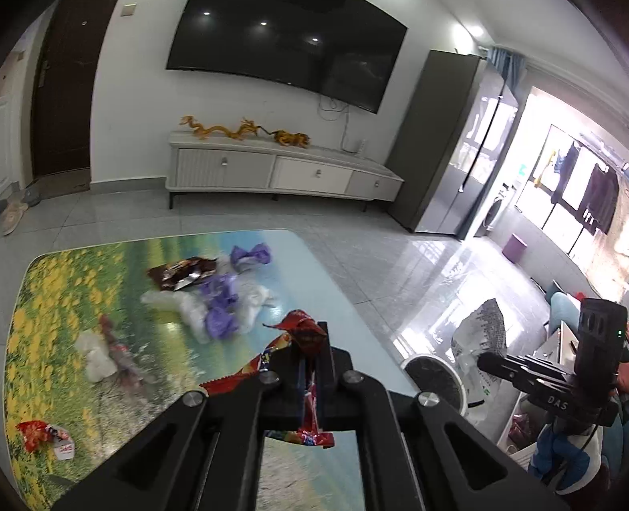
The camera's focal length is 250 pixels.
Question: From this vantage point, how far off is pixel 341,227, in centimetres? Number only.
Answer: 172.9

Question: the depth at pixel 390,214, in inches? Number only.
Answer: 87.9

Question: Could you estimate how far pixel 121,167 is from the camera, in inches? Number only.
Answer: 46.3

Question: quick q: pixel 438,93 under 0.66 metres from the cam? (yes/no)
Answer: no

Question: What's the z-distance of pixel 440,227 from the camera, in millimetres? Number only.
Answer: 2199

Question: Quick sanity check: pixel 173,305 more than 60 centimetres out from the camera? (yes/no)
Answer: no

